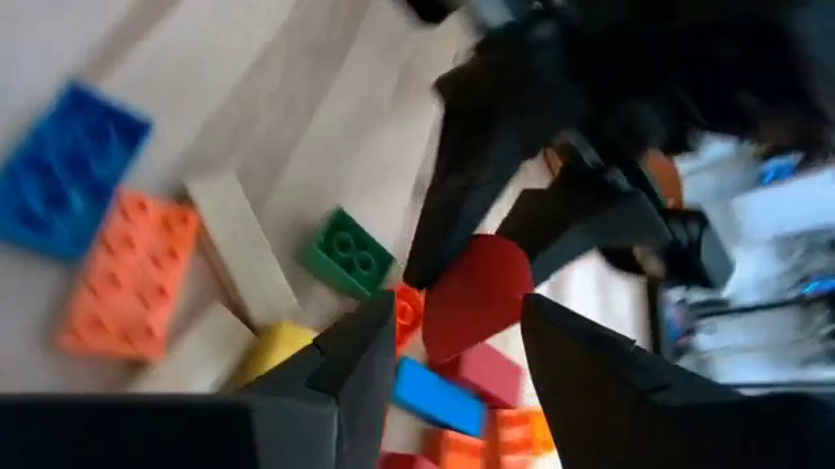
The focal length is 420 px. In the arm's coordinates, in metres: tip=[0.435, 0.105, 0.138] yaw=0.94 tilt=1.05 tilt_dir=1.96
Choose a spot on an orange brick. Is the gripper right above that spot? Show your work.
Orange brick: at (123, 301)
Spot straight below the gripper: (250, 373)
Offset right in the picture ≈ -0.061 m
Offset up in the picture ≈ 0.016 m
Picture right, in the arm's axes = (cos(yaw), sin(yaw)) = (cos(0.94), sin(0.94)) = (0.590, 0.808)
Picture up, in the arm's axes = (-sin(yaw), cos(yaw)) = (-0.808, 0.590)
Move = offset right × picture right + offset up × picture up = -0.061 × (0.590, 0.808) + 0.016 × (-0.808, 0.590) = (-0.049, -0.040) m
Goal = tip + move = (0.435, 0.105) + (-0.049, -0.040) = (0.386, 0.065) m
Distance to move = √((-0.049)² + (-0.040)²) = 0.063 m
Lined up (within 0.02 m)? 0.063 ≥ 0.02, so no
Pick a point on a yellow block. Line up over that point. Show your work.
Yellow block: at (285, 338)
Spot straight below the gripper: (250, 373)
Offset right in the picture ≈ 0.001 m
Offset up in the picture ≈ 0.012 m
Picture right, in the arm's axes = (cos(yaw), sin(yaw)) = (cos(0.94), sin(0.94)) = (0.590, 0.808)
Picture up, in the arm's axes = (-sin(yaw), cos(yaw)) = (-0.808, 0.590)
Move = offset right × picture right + offset up × picture up = 0.001 × (0.590, 0.808) + 0.012 × (-0.808, 0.590) = (-0.009, 0.008) m
Goal = tip + move = (0.435, 0.105) + (-0.009, 0.008) = (0.426, 0.113) m
Distance to move = √((-0.009)² + 0.008²) = 0.012 m
Already lined up (within 0.02 m)? 0.012 < 0.02, so yes
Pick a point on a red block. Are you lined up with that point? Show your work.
Red block: at (479, 370)
Spot straight below the gripper: (250, 373)
Offset right in the picture ≈ 0.133 m
Offset up in the picture ≈ 0.013 m
Picture right, in the arm's axes = (cos(yaw), sin(yaw)) = (cos(0.94), sin(0.94)) = (0.590, 0.808)
Picture up, in the arm's axes = (-sin(yaw), cos(yaw)) = (-0.808, 0.590)
Move = offset right × picture right + offset up × picture up = 0.133 × (0.590, 0.808) + 0.013 × (-0.808, 0.590) = (0.068, 0.115) m
Goal = tip + move = (0.435, 0.105) + (0.068, 0.115) = (0.503, 0.220) m
Distance to move = √(0.068² + 0.115²) = 0.134 m
Lined up (within 0.02 m)? 0.134 ≥ 0.02, so no
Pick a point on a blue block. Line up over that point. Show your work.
Blue block: at (61, 173)
Spot straight below the gripper: (250, 373)
Offset right in the picture ≈ -0.093 m
Offset up in the picture ≈ 0.057 m
Picture right, in the arm's axes = (cos(yaw), sin(yaw)) = (cos(0.94), sin(0.94)) = (0.590, 0.808)
Picture up, in the arm's axes = (-sin(yaw), cos(yaw)) = (-0.808, 0.590)
Move = offset right × picture right + offset up × picture up = -0.093 × (0.590, 0.808) + 0.057 × (-0.808, 0.590) = (-0.101, -0.042) m
Goal = tip + move = (0.435, 0.105) + (-0.101, -0.042) = (0.334, 0.063) m
Distance to move = √((-0.101)² + (-0.042)²) = 0.109 m
Already lined up (within 0.02 m)? 0.109 ≥ 0.02, so no
